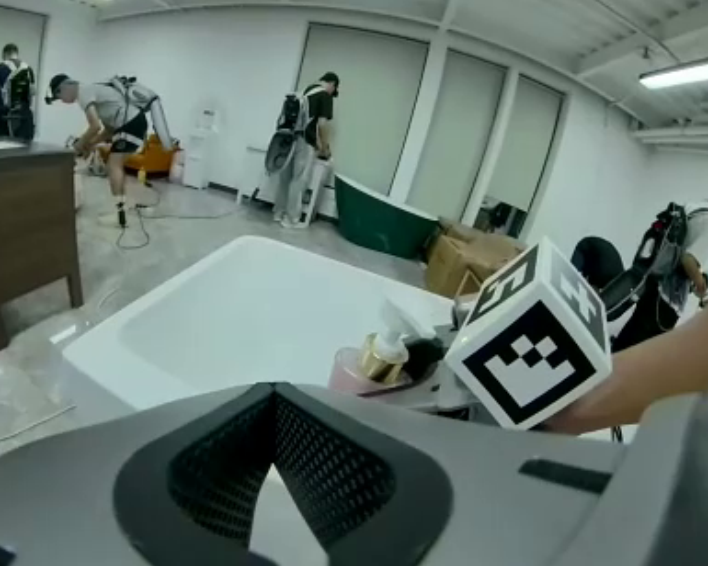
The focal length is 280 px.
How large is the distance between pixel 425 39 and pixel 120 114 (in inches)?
138.68

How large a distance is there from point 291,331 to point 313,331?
3.22 inches

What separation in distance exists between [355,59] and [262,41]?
1.306 metres

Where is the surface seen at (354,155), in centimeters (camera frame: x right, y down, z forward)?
(5.9, -165.7, 346.2)

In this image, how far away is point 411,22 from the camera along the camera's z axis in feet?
8.805

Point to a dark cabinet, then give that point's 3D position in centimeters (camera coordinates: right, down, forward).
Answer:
[13,221], at (-114.4, -17.7, 48.2)

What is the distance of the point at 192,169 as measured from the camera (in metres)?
3.295

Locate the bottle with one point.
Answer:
(379, 361)

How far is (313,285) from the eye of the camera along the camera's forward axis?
0.953 metres

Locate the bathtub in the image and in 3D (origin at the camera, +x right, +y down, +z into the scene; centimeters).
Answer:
[234,315], at (-37.6, 11.2, 83.8)

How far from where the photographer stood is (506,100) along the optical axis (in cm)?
300.3

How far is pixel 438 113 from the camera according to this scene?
10.528 ft

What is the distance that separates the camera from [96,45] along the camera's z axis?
243.6cm

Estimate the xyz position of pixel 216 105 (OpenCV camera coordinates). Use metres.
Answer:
(-1.850, -2.556, 3.131)

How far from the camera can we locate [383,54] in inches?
114.23

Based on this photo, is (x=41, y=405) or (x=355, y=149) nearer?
(x=41, y=405)

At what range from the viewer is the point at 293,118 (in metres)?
2.605

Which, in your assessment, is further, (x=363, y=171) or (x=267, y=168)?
(x=363, y=171)

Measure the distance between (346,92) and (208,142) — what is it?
6.732 ft

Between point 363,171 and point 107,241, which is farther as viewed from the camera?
point 363,171
